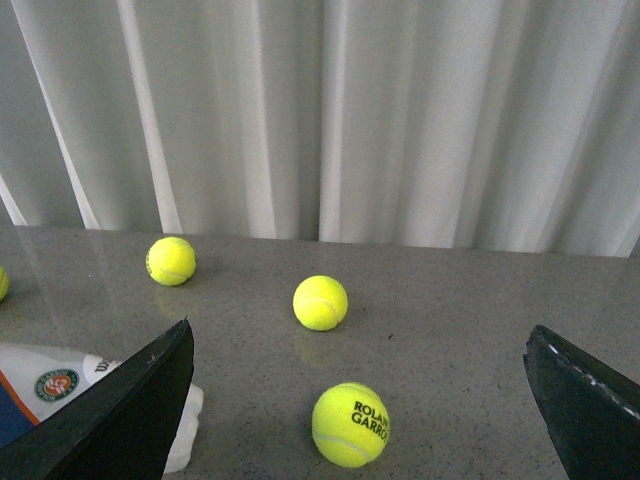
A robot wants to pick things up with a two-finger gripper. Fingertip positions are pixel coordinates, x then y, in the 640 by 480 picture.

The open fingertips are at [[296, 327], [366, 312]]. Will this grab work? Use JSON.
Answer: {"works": false, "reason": "slips"}

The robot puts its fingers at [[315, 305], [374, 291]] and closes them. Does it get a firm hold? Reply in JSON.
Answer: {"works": false, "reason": "finger_hits_object"}

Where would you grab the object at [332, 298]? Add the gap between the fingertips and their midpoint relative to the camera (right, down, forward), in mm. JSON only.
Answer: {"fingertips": [[290, 312], [351, 298]], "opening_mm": 82, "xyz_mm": [2, 75, 492]}

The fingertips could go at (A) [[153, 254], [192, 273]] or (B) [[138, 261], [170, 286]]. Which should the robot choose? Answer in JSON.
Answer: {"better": "A", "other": "slips"}

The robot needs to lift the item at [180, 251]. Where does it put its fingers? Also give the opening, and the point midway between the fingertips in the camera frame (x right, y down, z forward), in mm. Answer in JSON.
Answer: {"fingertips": [[143, 274], [199, 252]], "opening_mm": 87, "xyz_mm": [-211, 26, 568]}

